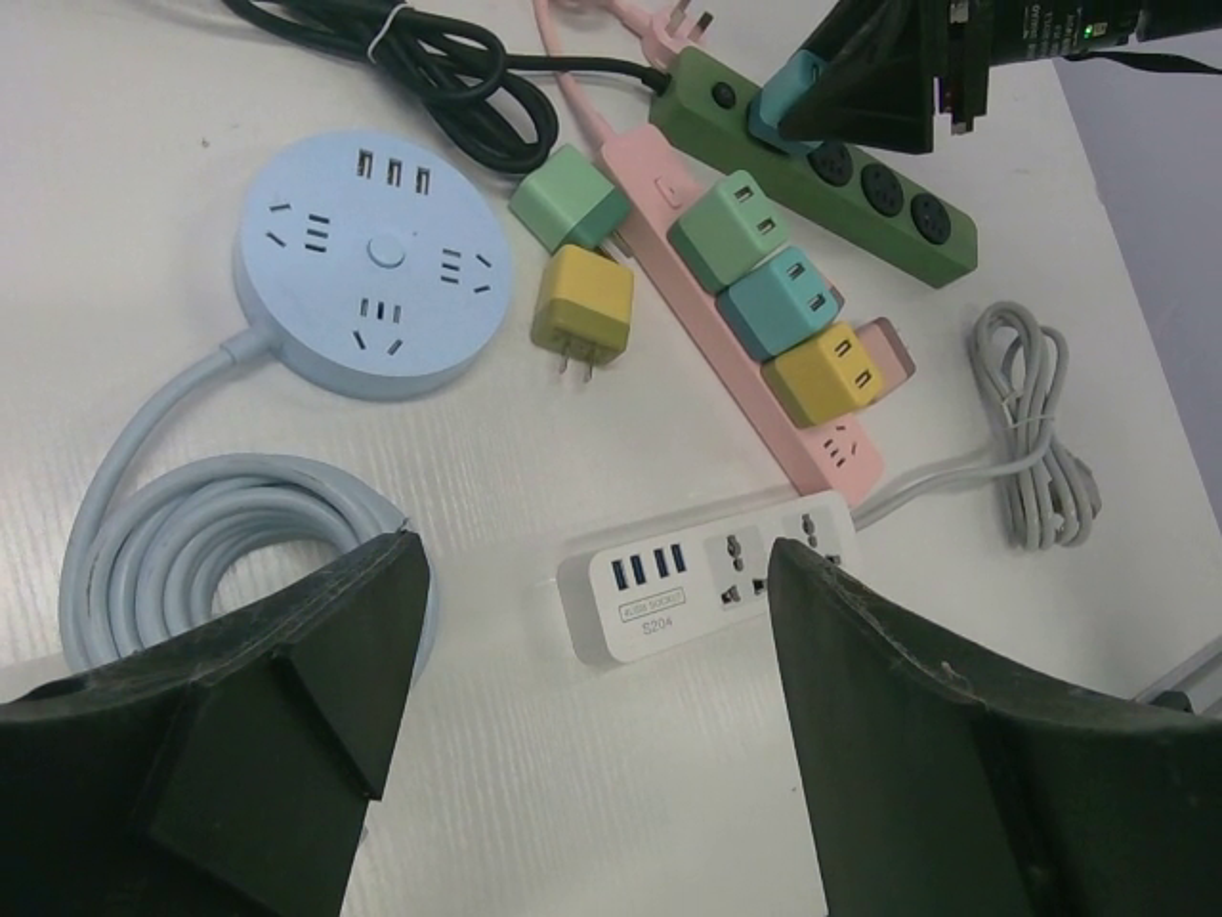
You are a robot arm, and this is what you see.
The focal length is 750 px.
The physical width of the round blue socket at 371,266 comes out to 10.6 centimeters.
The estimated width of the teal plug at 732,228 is 4.8 centimeters.
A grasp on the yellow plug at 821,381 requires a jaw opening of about 4.8 centimeters.
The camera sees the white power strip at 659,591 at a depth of 32.5 centimeters.
